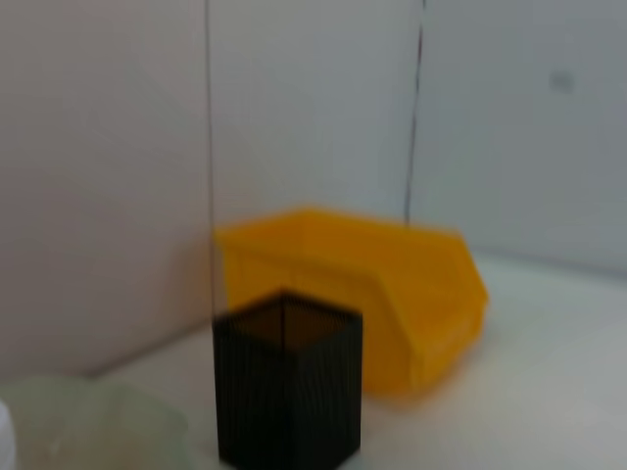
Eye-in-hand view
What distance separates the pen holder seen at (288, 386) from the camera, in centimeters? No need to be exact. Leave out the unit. 35
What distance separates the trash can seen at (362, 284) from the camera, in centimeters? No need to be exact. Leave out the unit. 46
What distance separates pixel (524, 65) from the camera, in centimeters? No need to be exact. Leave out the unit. 77
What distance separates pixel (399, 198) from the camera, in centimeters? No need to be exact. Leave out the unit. 91
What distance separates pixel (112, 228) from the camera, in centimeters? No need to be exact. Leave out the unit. 51
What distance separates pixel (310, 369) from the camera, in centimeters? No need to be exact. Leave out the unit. 35
